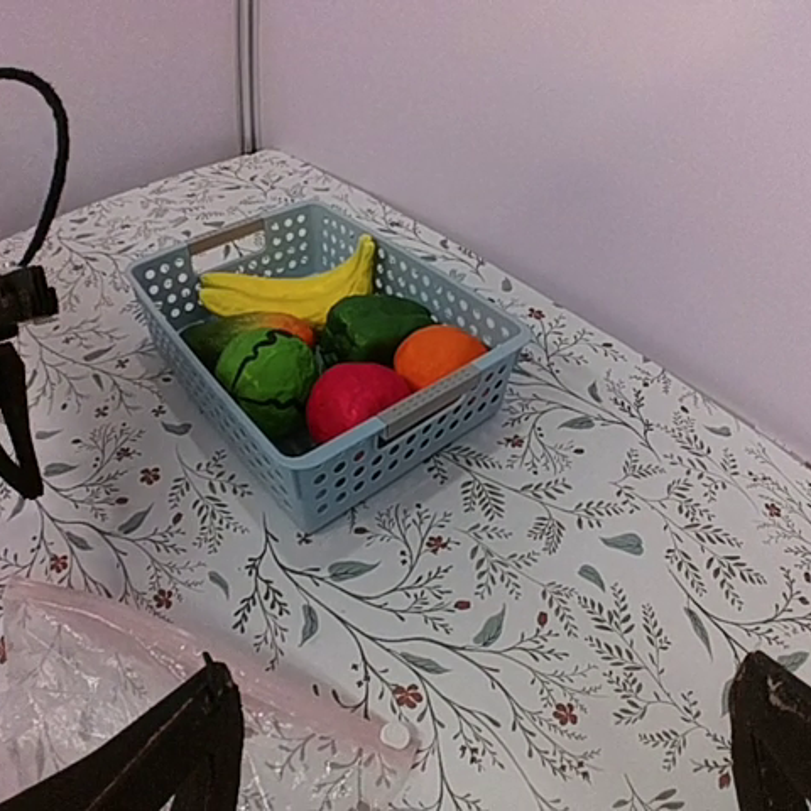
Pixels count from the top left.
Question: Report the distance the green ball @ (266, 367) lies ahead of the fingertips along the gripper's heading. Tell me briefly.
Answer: 27.6 cm more.

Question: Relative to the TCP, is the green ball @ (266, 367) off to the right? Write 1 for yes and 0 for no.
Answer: 0

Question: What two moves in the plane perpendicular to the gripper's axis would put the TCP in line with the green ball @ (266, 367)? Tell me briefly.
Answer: You'd move 13.9 cm left and 4.6 cm down.

